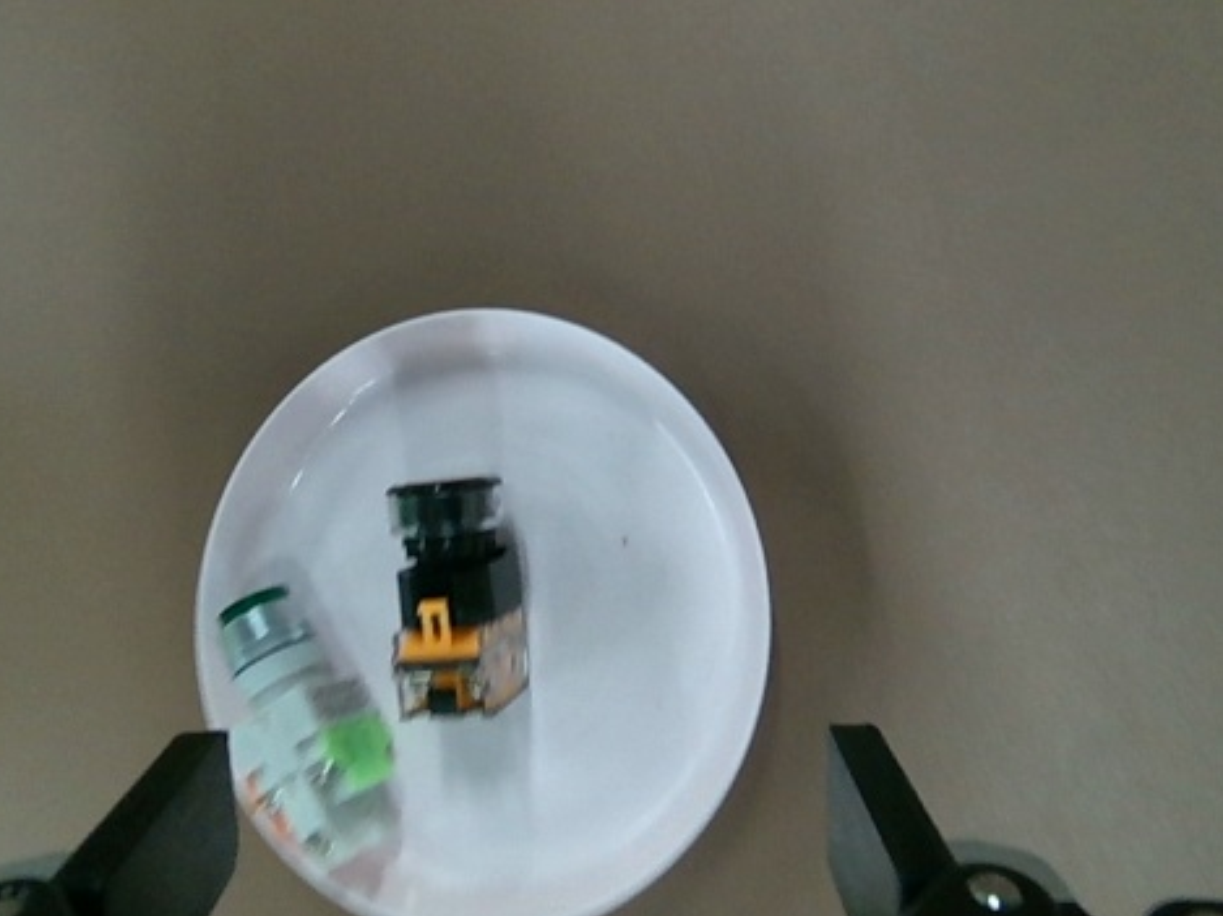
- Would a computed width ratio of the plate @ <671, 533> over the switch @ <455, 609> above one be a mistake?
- No.
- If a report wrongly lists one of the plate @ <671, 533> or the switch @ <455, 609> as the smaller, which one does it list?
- The plate.
